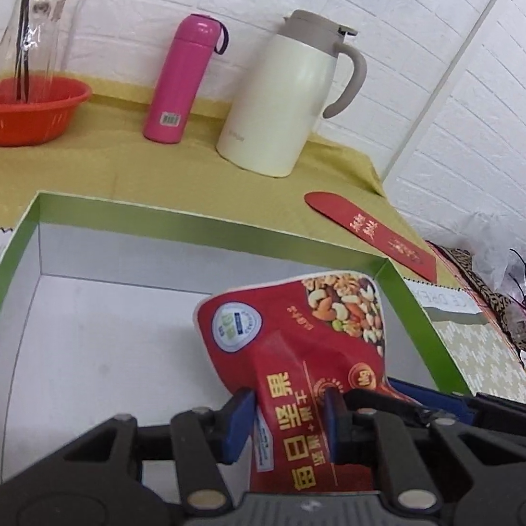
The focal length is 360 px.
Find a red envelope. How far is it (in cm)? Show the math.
Location: (375, 234)
Endpoints: (310, 192), (436, 271)
Span in the image = √((436 − 310)² + (271 − 192)²) = 149 px
Real span ≈ 22.8 cm
Depth = focal length × real span / span in the image = 360 × 22.8 / 149 = 55.1 cm
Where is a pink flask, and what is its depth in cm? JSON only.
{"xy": [180, 80], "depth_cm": 40.0}
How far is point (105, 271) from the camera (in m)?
0.224
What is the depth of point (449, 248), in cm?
101.6
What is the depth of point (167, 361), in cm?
21.5
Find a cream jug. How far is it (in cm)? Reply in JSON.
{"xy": [284, 100], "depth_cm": 44.3}
